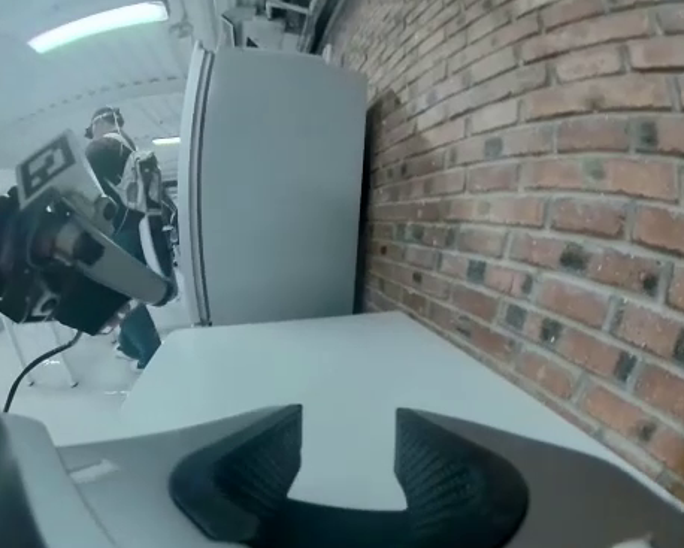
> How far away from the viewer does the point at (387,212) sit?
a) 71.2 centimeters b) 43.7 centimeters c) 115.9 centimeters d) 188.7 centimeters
a)
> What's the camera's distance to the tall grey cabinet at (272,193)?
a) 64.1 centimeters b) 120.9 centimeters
a)
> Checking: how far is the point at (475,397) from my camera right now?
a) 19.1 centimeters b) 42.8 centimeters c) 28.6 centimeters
c)
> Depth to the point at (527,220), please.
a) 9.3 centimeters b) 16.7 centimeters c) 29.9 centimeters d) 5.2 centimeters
c)
